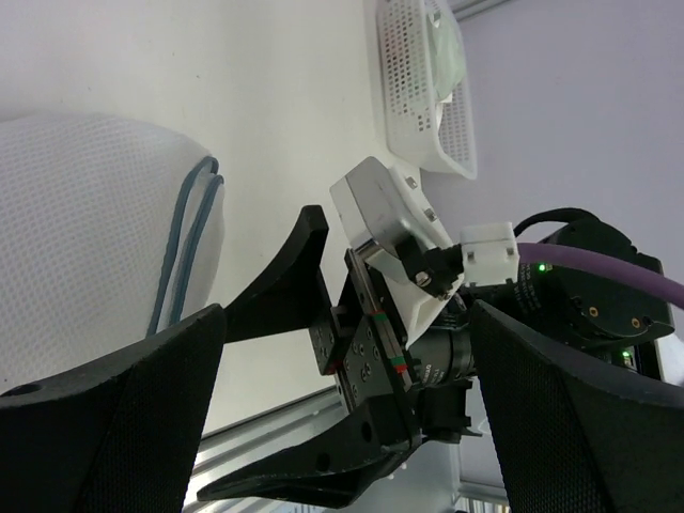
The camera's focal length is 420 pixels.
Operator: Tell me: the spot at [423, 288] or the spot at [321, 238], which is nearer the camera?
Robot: the spot at [423, 288]
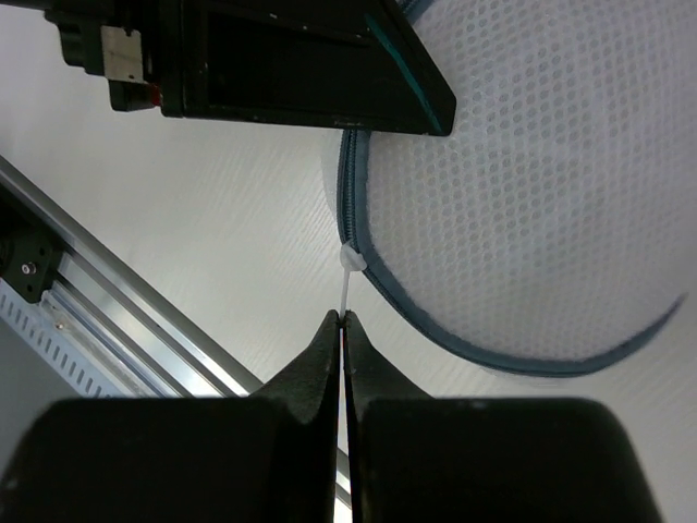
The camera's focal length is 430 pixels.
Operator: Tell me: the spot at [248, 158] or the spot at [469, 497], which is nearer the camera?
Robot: the spot at [469, 497]
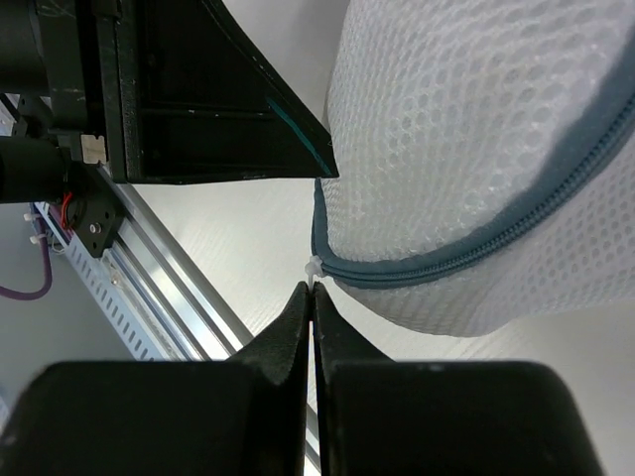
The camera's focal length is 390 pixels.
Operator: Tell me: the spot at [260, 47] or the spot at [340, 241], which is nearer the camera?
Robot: the spot at [340, 241]
